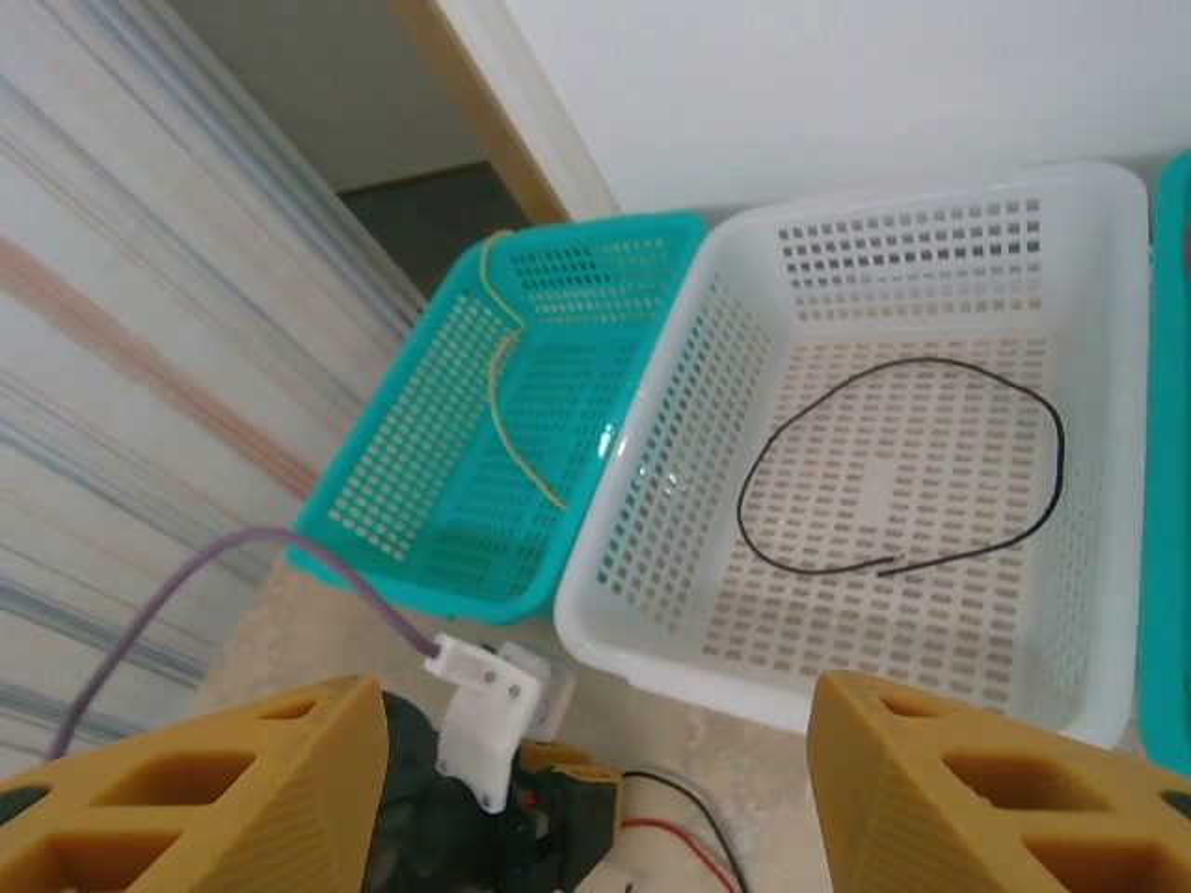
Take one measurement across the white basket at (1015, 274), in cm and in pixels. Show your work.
True size: about 26.5 cm
Edges: (623, 431), (1144, 456)
Size in the image = sqrt((1144 - 623)^2 + (456 - 431)^2) = 522 px
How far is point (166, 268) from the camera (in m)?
0.703
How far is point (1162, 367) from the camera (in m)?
0.329
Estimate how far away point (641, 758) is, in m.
0.449
